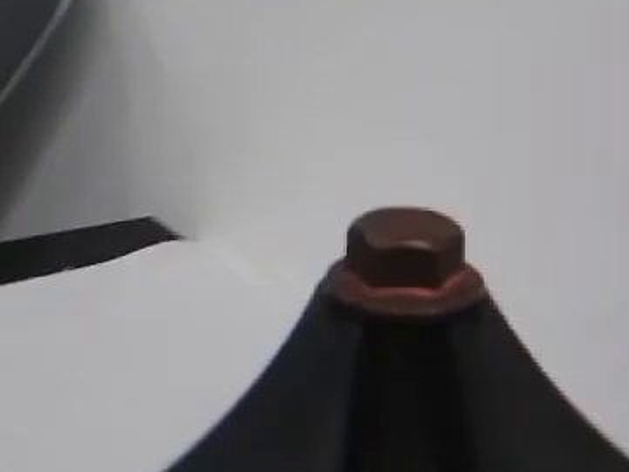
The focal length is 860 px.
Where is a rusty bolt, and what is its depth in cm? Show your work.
Pixel: (399, 248)
Edge pixels: (348, 244), (464, 251)
Size in pixels = sqrt((464 - 348)**2 + (251 - 244)**2) = 116 px
Physical size ~ 1.5 cm
Distance = focal length * physical size / size in pixels = 860 * 1.5 / 116 = 11.1 cm
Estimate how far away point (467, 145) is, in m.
0.72
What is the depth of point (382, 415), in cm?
10.8
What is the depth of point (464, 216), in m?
0.73
